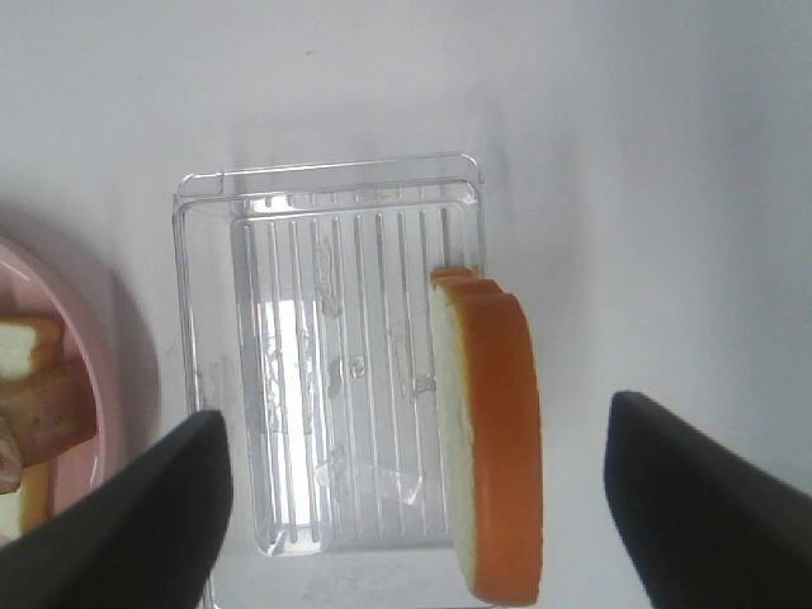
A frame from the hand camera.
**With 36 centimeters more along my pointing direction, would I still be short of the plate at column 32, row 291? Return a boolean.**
False

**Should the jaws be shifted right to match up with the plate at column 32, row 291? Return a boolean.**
False

